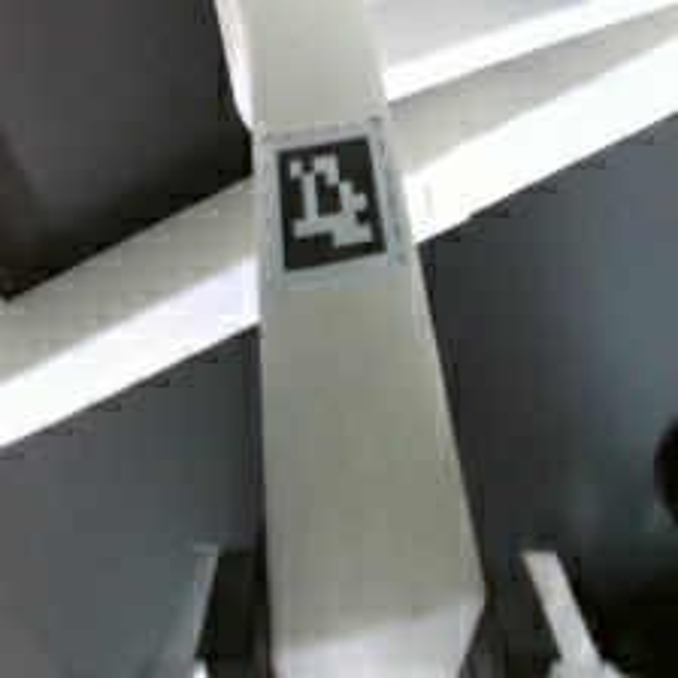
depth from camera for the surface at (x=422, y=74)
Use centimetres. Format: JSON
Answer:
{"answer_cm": 17.7}
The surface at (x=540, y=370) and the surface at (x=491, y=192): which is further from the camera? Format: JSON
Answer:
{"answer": "surface at (x=540, y=370)"}
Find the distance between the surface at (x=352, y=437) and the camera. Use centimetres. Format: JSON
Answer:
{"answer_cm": 8.1}
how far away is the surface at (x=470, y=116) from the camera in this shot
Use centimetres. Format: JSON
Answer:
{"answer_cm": 18.0}
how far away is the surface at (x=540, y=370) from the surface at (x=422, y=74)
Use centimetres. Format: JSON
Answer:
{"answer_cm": 16.2}
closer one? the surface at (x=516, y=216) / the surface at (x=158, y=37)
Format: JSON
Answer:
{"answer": "surface at (x=158, y=37)"}
